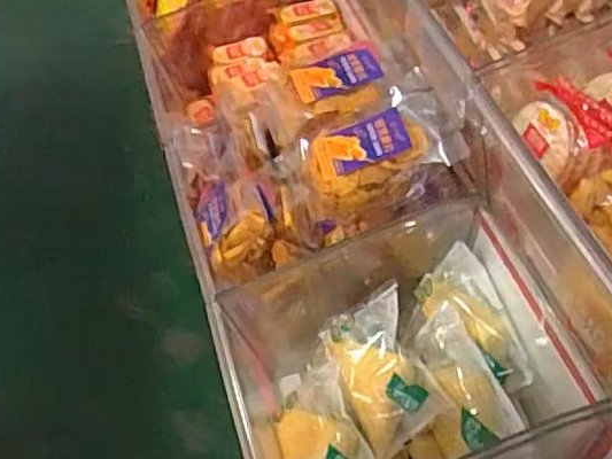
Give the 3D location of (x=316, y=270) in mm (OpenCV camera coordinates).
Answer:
(11, 41, 725)

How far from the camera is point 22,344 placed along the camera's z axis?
1959mm

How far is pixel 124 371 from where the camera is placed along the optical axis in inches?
73.03

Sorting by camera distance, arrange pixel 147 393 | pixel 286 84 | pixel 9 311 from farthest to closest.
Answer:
pixel 9 311 → pixel 147 393 → pixel 286 84

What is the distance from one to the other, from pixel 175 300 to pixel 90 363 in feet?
0.991

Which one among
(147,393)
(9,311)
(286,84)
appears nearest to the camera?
(286,84)

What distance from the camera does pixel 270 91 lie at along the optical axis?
2.569 ft

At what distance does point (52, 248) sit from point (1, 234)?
16.3cm

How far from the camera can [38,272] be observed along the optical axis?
201.4cm

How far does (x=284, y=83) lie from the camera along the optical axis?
768 mm

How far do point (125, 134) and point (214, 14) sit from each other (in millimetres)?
1239

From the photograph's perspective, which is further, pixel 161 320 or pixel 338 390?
pixel 161 320

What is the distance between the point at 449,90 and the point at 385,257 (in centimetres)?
19.9

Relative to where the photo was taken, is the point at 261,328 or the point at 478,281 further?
the point at 261,328

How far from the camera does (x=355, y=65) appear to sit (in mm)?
755

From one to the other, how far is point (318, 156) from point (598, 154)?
269 mm

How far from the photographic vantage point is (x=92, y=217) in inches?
79.77

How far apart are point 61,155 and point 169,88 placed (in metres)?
1.249

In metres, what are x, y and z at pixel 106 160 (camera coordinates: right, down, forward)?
(-0.592, -0.206, 2.160)

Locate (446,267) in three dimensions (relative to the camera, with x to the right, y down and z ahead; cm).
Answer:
(14.5, 4.0, 73.7)

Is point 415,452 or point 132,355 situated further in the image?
point 132,355

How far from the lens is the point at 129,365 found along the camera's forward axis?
1.851m

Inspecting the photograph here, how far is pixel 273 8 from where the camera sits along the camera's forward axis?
1022mm
